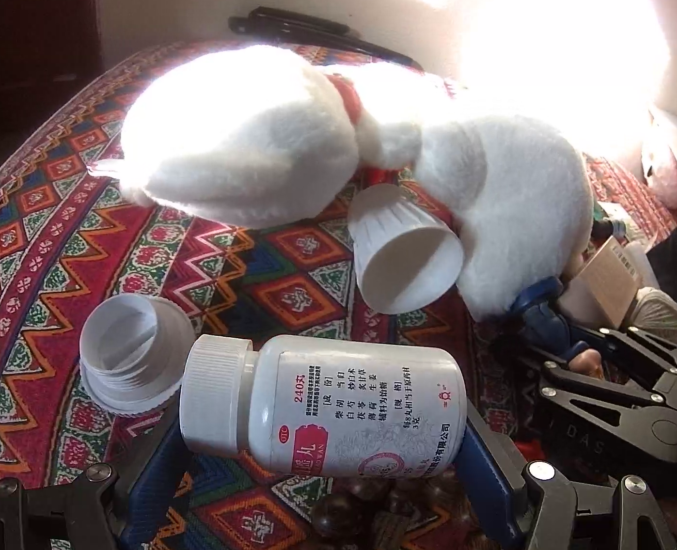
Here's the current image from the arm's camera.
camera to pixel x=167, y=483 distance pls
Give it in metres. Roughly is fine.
0.07 metres

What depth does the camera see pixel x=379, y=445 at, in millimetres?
78 millimetres

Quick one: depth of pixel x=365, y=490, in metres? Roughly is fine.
0.11 metres

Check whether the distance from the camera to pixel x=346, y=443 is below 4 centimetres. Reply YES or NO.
NO

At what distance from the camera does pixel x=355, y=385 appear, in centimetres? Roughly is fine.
8 centimetres

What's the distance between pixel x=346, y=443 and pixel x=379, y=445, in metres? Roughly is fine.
0.01 metres

